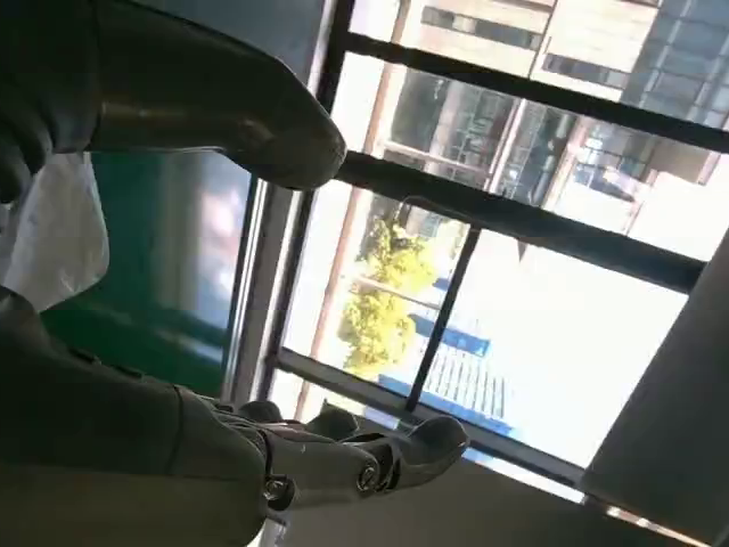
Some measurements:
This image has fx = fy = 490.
Q1. Which object lies further away from the lens, the point at (555, 507) or the point at (400, 393)? Tell me briefly.
A1. The point at (400, 393) is the more distant one.

Q2. i need the depth for the point at (359, 150)
Tell me briefly.
A2. The point at (359, 150) sits about 6.4 ft away.

Q3. please estimate depth for the point at (633, 429)
Tell me briefly.
A3. The camera is 5.6 ft from the point at (633, 429).

Q4. Determine the distance from the point at (633, 429) to the point at (722, 489). Tell me briefly.
A4. roughly 1.0 ft

Q5. From the viewpoint of this shot, is the point at (722, 489) under 10 ft away?
A5. Yes.

Q6. what is distance of the point at (594, 523) to the camera
Tell me briefly.
A6. The camera is 5.8 ft from the point at (594, 523).

Q7. So how far away from us is the point at (706, 506) in this picture? Tell me briefly.
A7. Around 5.4 ft.

